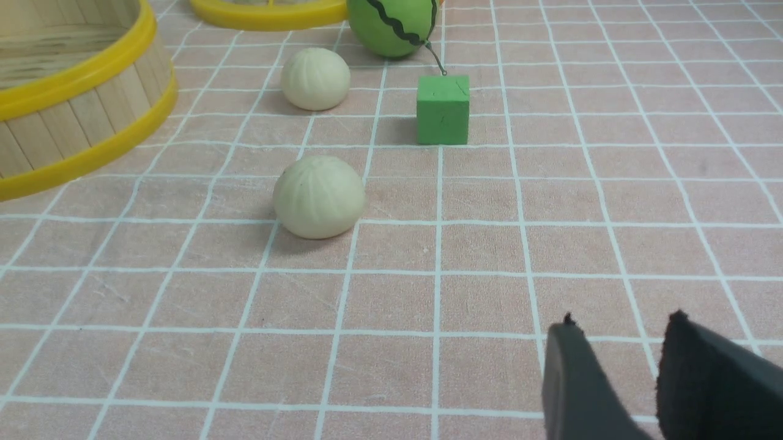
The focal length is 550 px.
Tell me which of the basket at <88, 81> and the green ball at <393, 23> sits nearer to the lens. basket
Give me the width of the green cube at <444, 90>, please. [centimeters] 3.6
How far does the green cube at <444, 90> lie from the point of view of this shot? [centimeters] 38.5
